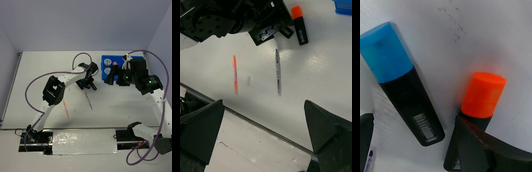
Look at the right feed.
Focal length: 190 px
[request] Quick check: fingertips to the blue-capped highlighter at (398,79), along the approach axis, how far?
[reply] about 0.6 centimetres
[request] How far to the side of the end effector does the blue-capped highlighter at (398,79) lie?
[reply] left by 0.8 centimetres
[request] Which side of the fingers is the orange-capped highlighter at (480,106) on, and how far over?
[reply] right by 5.1 centimetres
[request] Guess how far the orange-capped highlighter at (480,106) is from the lens.
[reply] about 14.1 centimetres
